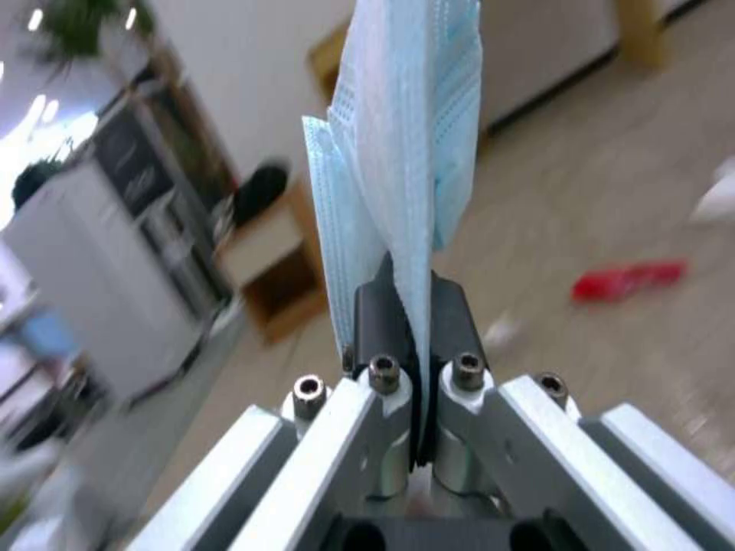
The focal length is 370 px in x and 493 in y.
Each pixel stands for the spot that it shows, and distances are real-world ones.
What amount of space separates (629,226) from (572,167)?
1.477ft

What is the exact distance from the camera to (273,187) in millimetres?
1620

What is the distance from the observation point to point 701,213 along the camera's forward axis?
89.3cm

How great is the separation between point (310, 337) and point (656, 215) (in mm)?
1273

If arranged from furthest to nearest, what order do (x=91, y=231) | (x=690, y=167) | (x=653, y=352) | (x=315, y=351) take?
(x=91, y=231) > (x=315, y=351) > (x=690, y=167) > (x=653, y=352)

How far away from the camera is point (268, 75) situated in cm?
202.5

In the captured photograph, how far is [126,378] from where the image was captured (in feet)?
7.632

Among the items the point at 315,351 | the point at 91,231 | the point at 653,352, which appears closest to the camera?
the point at 653,352

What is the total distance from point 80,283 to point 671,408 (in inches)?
106.36

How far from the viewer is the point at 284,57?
6.582 ft

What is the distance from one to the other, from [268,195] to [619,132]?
1414mm

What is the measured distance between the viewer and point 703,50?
1.479m

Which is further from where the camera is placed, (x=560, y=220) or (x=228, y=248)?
(x=228, y=248)

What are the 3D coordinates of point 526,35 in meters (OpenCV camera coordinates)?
(0.848, -0.976, 1.989)

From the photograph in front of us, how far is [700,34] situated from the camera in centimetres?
158.2

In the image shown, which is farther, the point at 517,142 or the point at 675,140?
the point at 517,142

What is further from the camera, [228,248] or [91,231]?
[91,231]

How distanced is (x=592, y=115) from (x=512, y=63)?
58.5 centimetres

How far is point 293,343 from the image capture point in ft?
5.610

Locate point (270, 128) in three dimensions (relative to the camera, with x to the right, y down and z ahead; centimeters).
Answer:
(-53.8, -61.4, 203.7)

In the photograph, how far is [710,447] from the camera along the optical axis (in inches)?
22.83

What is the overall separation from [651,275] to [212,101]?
1988mm

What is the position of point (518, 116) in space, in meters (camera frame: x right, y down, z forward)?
(0.857, -0.688, 2.117)
